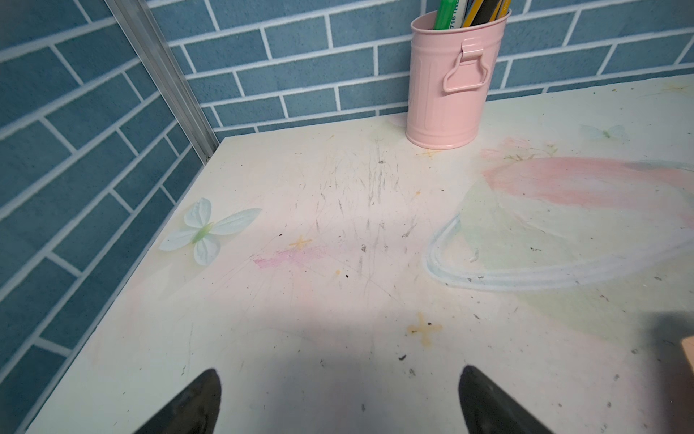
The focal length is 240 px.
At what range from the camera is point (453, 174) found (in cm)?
28.3

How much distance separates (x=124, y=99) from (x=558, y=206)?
0.529 meters

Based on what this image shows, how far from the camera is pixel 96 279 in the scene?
28.4 centimetres

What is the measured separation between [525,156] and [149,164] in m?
0.505

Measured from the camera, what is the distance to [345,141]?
1.216 feet

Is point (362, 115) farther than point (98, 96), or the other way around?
point (362, 115)

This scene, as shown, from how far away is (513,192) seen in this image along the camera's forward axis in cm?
25.2

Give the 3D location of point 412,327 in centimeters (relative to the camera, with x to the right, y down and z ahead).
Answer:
(5.6, 6.4, 18.2)

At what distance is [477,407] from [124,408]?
0.237 meters

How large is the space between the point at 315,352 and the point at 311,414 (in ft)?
0.119

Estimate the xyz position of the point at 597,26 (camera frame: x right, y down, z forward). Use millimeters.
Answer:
(339, -257, 320)

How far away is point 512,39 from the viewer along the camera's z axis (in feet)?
1.102

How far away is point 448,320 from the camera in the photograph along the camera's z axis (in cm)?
18.1

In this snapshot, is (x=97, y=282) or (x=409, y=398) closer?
(x=409, y=398)

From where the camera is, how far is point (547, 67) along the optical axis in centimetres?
35.5

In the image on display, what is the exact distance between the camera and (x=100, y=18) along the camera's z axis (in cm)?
30.9

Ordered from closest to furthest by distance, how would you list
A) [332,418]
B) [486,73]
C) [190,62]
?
[332,418], [486,73], [190,62]

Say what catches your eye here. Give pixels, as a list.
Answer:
- green pen [448, 13]
